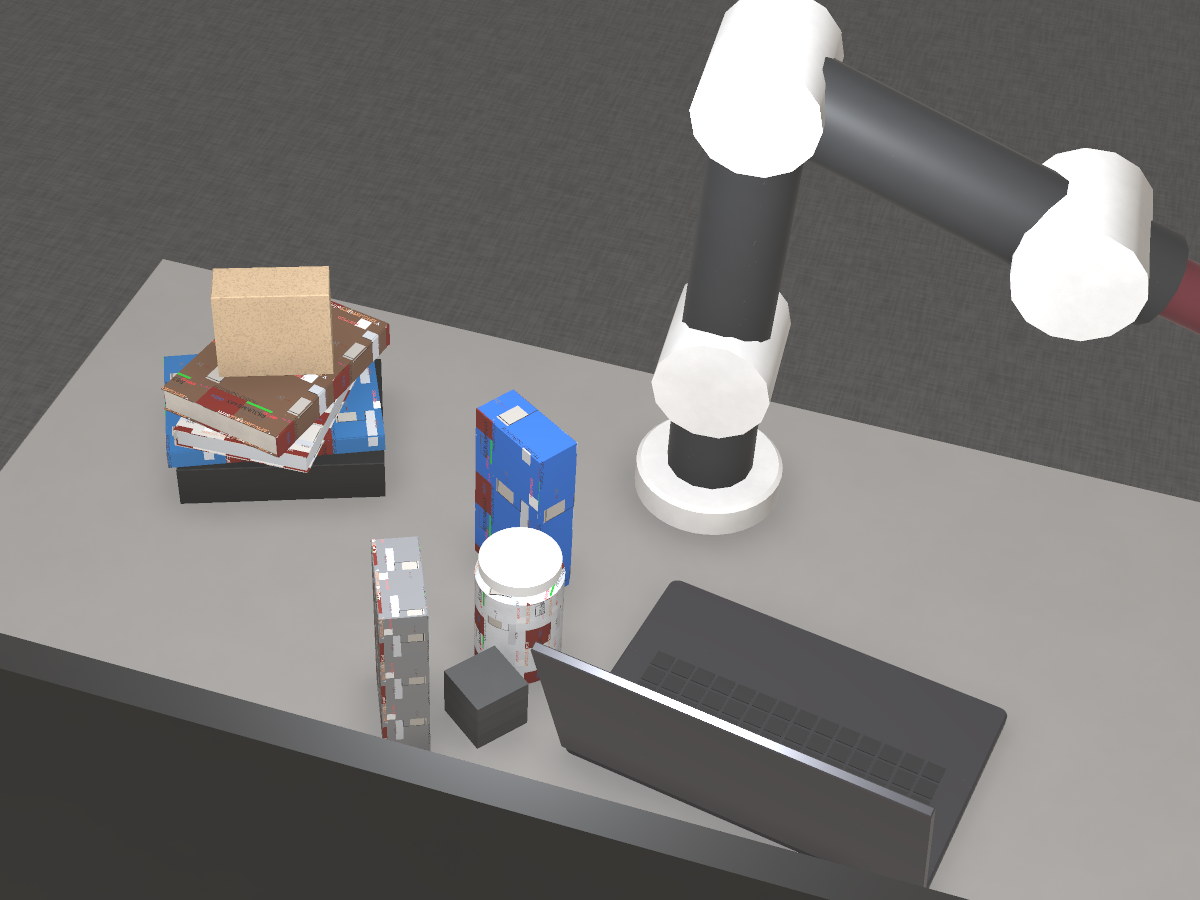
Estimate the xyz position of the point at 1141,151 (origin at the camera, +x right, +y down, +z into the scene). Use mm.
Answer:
(1000, -551, 3744)

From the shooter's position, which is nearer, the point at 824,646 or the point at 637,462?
the point at 824,646

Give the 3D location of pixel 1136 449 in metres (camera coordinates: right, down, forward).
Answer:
(0.832, -0.001, 3.146)

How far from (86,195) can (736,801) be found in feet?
7.44

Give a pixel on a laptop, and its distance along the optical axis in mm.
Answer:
(787, 707), 1708 mm

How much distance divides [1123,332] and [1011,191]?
6.171 ft

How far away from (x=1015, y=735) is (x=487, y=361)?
0.65 metres

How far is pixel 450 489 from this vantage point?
189.8cm

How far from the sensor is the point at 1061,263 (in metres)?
1.54

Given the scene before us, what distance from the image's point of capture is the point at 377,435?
185.7 cm

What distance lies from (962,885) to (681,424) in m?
0.47

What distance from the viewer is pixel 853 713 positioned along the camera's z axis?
67.23 inches

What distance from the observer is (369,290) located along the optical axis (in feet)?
10.96

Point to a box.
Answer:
[272,321]

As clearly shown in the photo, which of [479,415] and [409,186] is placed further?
[409,186]

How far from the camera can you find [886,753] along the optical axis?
1677 mm

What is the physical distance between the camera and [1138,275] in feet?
5.02

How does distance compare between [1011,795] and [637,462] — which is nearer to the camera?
[1011,795]

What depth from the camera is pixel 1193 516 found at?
1.92m
